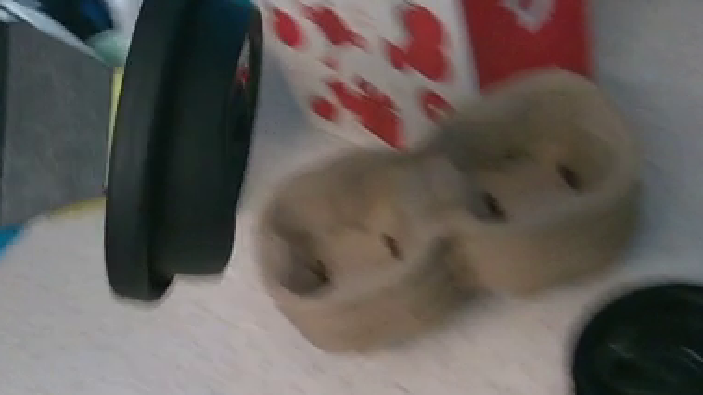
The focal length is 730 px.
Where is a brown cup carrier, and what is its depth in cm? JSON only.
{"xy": [447, 210], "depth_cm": 40.4}
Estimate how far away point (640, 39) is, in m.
0.545
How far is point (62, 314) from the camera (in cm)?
64.8
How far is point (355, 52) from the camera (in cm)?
51.1
